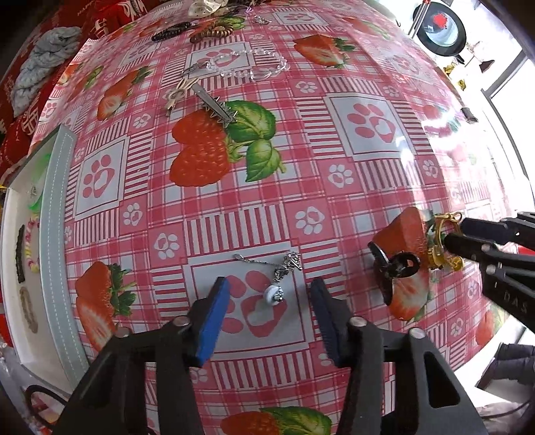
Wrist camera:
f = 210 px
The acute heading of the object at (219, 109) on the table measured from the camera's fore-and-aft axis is 39 degrees.
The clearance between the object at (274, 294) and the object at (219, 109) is 10 centimetres.
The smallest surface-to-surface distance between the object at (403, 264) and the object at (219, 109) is 13 centimetres.
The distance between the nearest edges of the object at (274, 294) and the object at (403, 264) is 4 centimetres.
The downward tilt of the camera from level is 77 degrees.
